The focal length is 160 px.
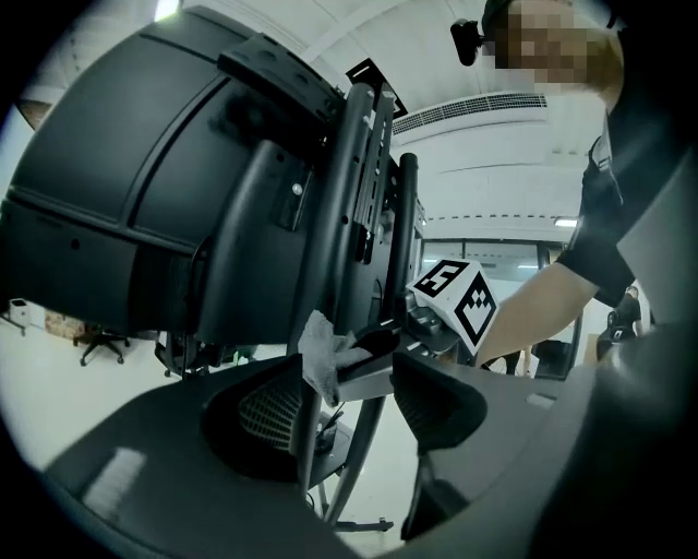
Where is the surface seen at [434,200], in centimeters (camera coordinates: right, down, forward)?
(152.9, -135.9, 261.0)

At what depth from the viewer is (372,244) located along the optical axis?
386 millimetres

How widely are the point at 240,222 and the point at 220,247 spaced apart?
41mm

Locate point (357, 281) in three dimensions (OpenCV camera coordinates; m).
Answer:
(0.018, 0.011, 0.370)

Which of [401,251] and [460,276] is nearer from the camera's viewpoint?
[460,276]

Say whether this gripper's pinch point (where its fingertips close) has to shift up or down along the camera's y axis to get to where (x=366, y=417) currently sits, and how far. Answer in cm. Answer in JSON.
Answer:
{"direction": "down", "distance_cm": 23.9}

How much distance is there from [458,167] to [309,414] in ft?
7.28

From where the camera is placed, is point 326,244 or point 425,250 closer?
point 326,244

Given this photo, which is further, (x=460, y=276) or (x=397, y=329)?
(x=397, y=329)

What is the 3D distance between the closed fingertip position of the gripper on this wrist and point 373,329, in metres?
0.08

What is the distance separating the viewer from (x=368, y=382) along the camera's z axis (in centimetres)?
12.8

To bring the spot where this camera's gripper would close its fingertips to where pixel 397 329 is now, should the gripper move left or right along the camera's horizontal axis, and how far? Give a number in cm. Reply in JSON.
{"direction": "right", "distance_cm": 4.5}

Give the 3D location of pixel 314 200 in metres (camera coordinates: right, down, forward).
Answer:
(-0.058, -0.129, 0.262)

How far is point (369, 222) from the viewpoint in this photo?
0.956 ft

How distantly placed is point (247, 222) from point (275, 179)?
7.9 cm

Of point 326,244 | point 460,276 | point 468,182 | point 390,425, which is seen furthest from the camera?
point 468,182

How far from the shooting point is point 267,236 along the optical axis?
214mm

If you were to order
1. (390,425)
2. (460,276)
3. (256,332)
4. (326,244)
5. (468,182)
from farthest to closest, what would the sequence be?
(468,182) > (390,425) > (256,332) > (326,244) > (460,276)

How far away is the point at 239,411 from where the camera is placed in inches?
1.61

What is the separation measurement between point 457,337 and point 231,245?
0.27 metres

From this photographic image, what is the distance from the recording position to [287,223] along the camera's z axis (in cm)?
23.4

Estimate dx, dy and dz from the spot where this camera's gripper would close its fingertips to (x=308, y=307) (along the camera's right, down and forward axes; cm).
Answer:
(-4.9, -2.2, 5.2)

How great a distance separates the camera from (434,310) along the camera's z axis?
0.15 metres

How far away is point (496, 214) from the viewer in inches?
94.45

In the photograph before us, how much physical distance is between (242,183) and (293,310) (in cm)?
18.7

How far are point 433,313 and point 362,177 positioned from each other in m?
0.26

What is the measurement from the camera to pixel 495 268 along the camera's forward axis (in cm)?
278.1
